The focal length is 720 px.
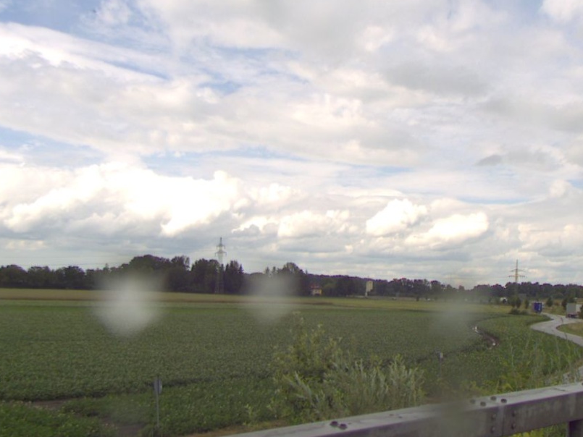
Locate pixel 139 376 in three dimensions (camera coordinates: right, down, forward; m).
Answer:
(-9.37, 9.38, 43.75)

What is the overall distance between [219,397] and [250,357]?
22710 mm

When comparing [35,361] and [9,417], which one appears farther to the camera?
[35,361]

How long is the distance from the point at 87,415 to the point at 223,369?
1922 cm

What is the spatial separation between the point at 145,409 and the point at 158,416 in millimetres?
5889

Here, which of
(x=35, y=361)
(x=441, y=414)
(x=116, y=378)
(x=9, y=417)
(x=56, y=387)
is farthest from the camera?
(x=35, y=361)

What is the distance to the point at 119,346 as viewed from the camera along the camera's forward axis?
65.1 metres

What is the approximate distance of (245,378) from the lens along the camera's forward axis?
45.3 metres

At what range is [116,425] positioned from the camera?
28492 millimetres

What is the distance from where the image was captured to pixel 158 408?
1280 inches

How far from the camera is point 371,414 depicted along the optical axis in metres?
34.5

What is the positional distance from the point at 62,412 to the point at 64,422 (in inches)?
78.7

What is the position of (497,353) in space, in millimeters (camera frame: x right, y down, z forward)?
(18638, 11718, 63762)

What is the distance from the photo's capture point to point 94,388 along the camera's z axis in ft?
129

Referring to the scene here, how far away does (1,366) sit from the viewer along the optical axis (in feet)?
156

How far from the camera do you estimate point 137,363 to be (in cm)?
5111

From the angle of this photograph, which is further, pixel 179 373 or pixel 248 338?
pixel 248 338

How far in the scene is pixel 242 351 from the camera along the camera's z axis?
202 feet

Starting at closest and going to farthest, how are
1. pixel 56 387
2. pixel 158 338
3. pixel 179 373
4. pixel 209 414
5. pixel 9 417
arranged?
1. pixel 9 417
2. pixel 209 414
3. pixel 56 387
4. pixel 179 373
5. pixel 158 338

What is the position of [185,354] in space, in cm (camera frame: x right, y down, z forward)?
(-872, 1073, 5827)

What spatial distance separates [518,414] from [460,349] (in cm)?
6104

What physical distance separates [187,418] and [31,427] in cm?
646

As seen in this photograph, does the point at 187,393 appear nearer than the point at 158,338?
Yes
